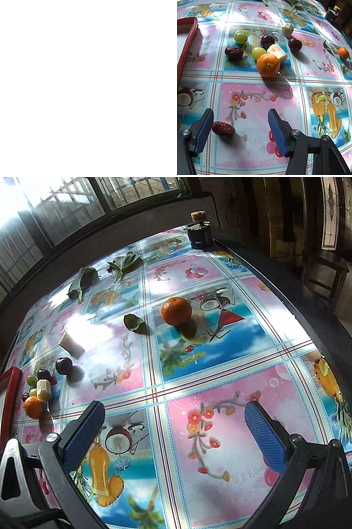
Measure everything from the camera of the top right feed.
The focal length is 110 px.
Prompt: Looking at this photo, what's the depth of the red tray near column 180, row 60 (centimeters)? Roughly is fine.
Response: 13

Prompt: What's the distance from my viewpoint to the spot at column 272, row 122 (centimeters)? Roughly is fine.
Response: 10

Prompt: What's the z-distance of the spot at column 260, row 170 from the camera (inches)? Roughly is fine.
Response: 5

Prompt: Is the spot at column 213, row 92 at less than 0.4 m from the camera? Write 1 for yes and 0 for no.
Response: 1

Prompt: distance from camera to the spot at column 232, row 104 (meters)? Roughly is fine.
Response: 0.15

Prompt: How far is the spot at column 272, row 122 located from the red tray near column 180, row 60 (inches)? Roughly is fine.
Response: 6

